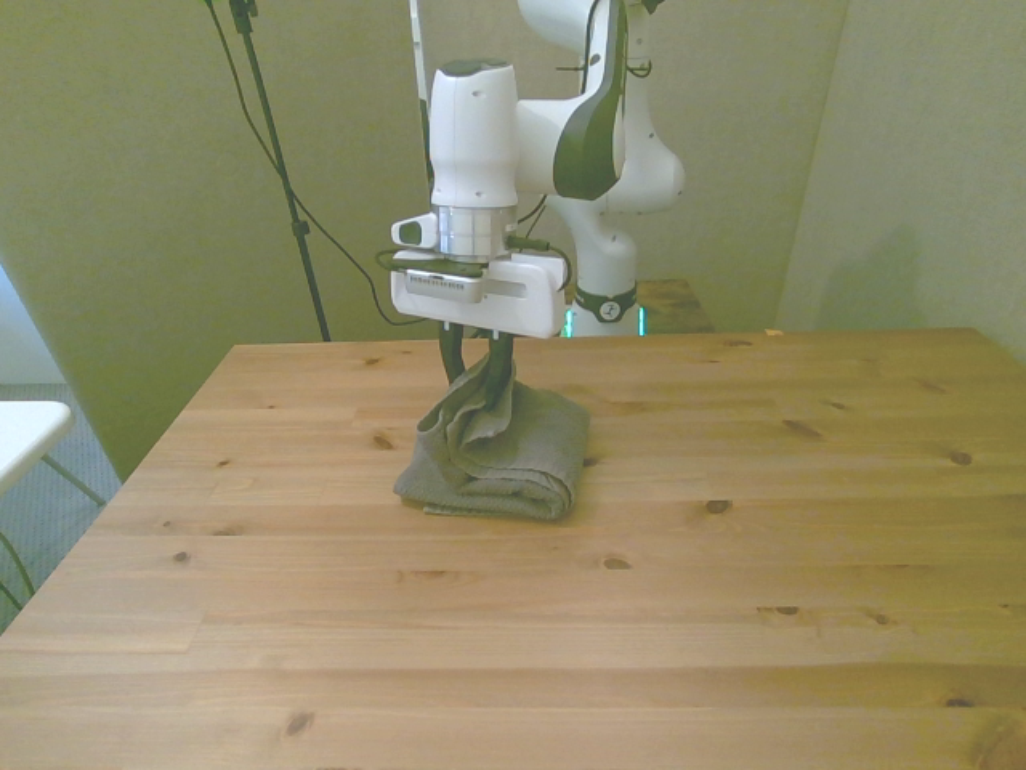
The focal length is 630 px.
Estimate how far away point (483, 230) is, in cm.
60.8
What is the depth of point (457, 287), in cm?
66.0
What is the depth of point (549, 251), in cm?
61.4
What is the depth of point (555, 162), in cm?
63.2
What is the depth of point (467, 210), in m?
0.60
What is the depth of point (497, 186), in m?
0.60
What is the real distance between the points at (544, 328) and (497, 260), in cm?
8.1
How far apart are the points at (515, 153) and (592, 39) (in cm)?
18.8
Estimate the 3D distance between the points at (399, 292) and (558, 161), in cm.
22.0
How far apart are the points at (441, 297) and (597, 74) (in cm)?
28.2
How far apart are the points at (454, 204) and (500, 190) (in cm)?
4.7
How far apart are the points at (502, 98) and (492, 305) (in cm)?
19.4
